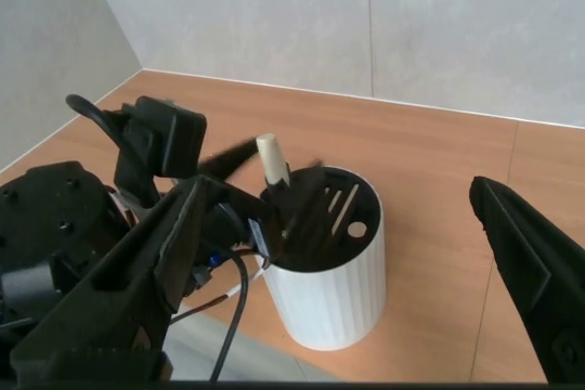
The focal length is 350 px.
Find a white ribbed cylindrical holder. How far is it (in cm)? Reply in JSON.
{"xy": [329, 301], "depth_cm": 38.7}
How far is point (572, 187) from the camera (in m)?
0.604
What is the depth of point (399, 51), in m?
0.710
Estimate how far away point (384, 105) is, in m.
0.826
